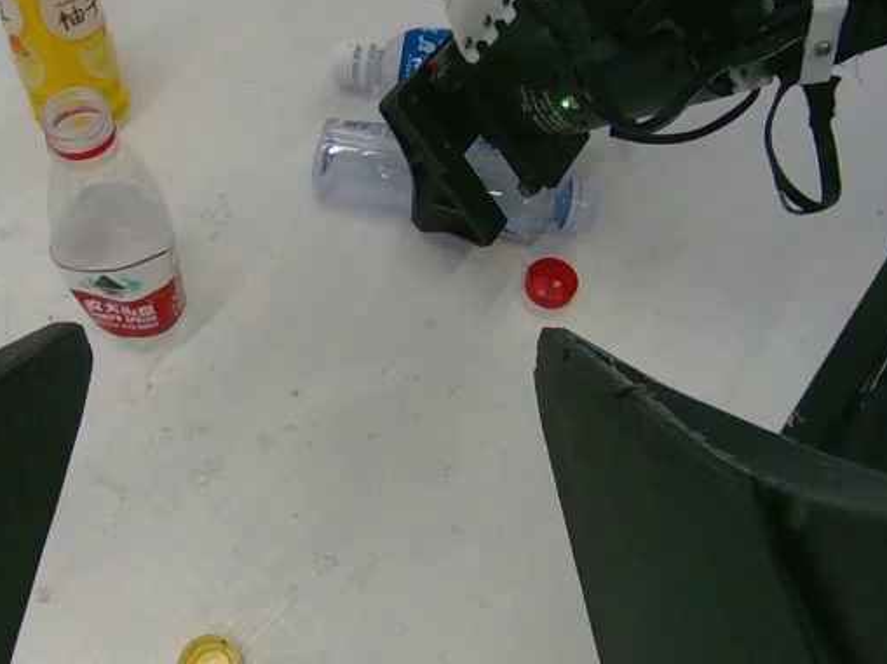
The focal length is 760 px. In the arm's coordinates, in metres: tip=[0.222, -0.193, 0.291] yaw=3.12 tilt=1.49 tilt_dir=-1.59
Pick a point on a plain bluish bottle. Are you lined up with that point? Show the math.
Plain bluish bottle: at (363, 175)
Going straight down, the gripper lands at: (304, 601)
Gap right in the image ≈ 0.030 m
Gap up in the image ≈ 0.268 m
Image right, in the arm's axes = (cos(yaw), sin(yaw)) = (cos(3.12), sin(3.12)) = (-1.000, 0.022)
Image up, in the arm's axes = (-sin(yaw), cos(yaw)) = (-0.022, -1.000)
Move = gap right × image right + gap up × image up = 0.030 × (-1.000, 0.022) + 0.268 × (-0.022, -1.000) = (-0.036, -0.267) m
Goal = tip + move = (0.222, -0.193) + (-0.036, -0.267) = (0.186, -0.460) m
Length of the move = √((-0.036)² + (-0.267)²) = 0.269 m
Lined up (within 0.02 m)? 0.269 ≥ 0.02, so no
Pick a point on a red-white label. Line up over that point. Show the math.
Red-white label: at (131, 297)
Going straight down, the gripper lands at: (304, 601)
Gap right in the image ≈ -0.097 m
Gap up in the image ≈ 0.136 m
Image right, in the arm's axes = (cos(yaw), sin(yaw)) = (cos(3.12), sin(3.12)) = (-1.000, 0.022)
Image up, in the arm's axes = (-sin(yaw), cos(yaw)) = (-0.022, -1.000)
Move = gap right × image right + gap up × image up = -0.097 × (-1.000, 0.022) + 0.136 × (-0.022, -1.000) = (0.094, -0.138) m
Goal = tip + move = (0.222, -0.193) + (0.094, -0.138) = (0.316, -0.331) m
Length of the move = √(0.094² + (-0.138)²) = 0.167 m
Lined up to begin with (within 0.02 m)? 0.167 ≥ 0.02, so no
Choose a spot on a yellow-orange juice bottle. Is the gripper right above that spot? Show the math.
Yellow-orange juice bottle: at (65, 58)
Going straight down, the gripper lands at: (304, 601)
Gap right in the image ≈ -0.164 m
Gap up in the image ≈ 0.301 m
Image right, in the arm's axes = (cos(yaw), sin(yaw)) = (cos(3.12), sin(3.12)) = (-1.000, 0.022)
Image up, in the arm's axes = (-sin(yaw), cos(yaw)) = (-0.022, -1.000)
Move = gap right × image right + gap up × image up = -0.164 × (-1.000, 0.022) + 0.301 × (-0.022, -1.000) = (0.157, -0.305) m
Goal = tip + move = (0.222, -0.193) + (0.157, -0.305) = (0.379, -0.498) m
Length of the move = √(0.157² + (-0.305)²) = 0.343 m
Lined up (within 0.02 m)? 0.343 ≥ 0.02, so no
